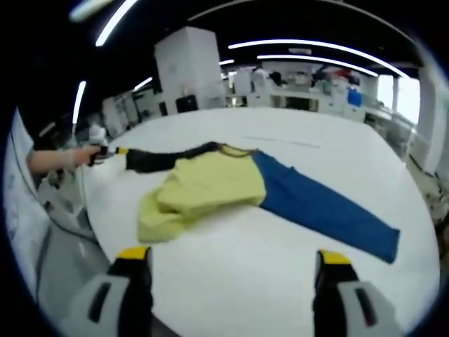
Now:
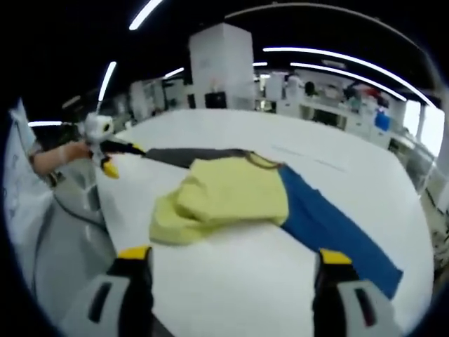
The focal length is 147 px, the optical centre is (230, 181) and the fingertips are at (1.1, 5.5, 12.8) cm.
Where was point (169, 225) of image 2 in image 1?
[154, 224]
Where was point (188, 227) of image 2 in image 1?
[171, 221]
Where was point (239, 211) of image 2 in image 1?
[219, 199]
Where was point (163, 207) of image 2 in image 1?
[147, 208]
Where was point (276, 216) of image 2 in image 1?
[254, 197]
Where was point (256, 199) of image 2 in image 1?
[233, 185]
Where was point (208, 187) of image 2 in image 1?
[187, 183]
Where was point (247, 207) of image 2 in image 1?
[224, 193]
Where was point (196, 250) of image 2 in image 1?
[182, 242]
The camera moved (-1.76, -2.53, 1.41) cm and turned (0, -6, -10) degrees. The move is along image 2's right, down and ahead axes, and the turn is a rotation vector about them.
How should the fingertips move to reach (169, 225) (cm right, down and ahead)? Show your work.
Same point in image 1: (154, 224)
Lens distortion: too large to triangulate
Depth ≈ 23.5 cm
Right of the camera ≈ -10.9 cm
Down from the camera ≈ 7.8 cm
From the fingertips = (right, down, depth) - fingertips = (-10.9, 7.8, 23.5) - (1.1, 5.5, 12.8) = (-12.0, 2.3, 10.7) cm
Would closing now pinch that exact spot? no
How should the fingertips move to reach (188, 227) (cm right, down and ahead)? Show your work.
Same point in image 1: (171, 221)
Lens distortion: small
Corrected for the turn = (171, 221) rotated by (0, 6, 10) degrees = (182, 210)
Shift in y = 210 - 227 = -17 px
Pixels from centre = 210 - 181 = 29 px
Depth = (focal length * move down - pixels from centre * move ahead) / shift = (147 * (-2.53) - 29 * 1.41) / (-17) = (-371.91 - 40.89) / (-17) = -412.8 / (-17) = 24.3 cm
Right of the camera ≈ -7.5 cm
Down from the camera ≈ 8.0 cm
From the fingertips = (right, down, depth) - fingertips = (-7.5, 8.0, 24.3) - (1.1, 5.5, 12.8) = (-8.6, 2.5, 11.5) cm
Would closing now pinch that exact spot? no
